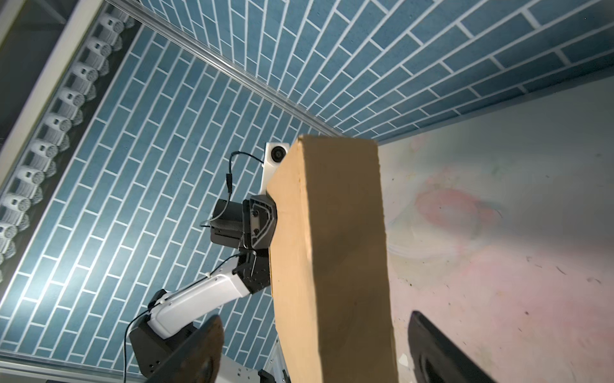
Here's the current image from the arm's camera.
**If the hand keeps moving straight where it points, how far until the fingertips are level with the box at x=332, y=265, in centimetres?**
Approx. 1.8 cm.

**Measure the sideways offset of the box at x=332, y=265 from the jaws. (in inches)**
Right 0.4 in.

